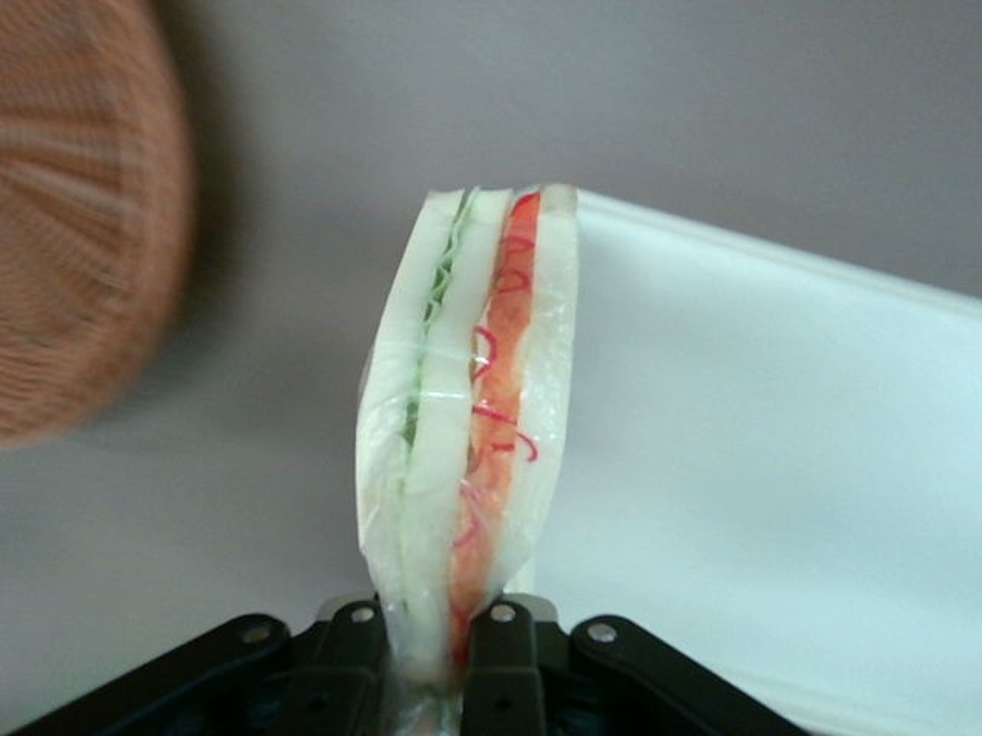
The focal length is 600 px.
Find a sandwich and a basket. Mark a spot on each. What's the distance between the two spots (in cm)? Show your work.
Sandwich: pixel (468, 430), depth ≈ 12.9 cm
Basket: pixel (79, 232), depth ≈ 28.8 cm
Difference in the image plane ≈ 21.3 cm
Depth difference = 28.8 - 12.9 = 15.9 cm
Total distance = √(difference in the image plane² + depth difference²) = √(21.3² + 15.9²) = 26.6 cm
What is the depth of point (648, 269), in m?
0.285
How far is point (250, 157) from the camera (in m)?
0.281
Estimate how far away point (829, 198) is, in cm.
26.8
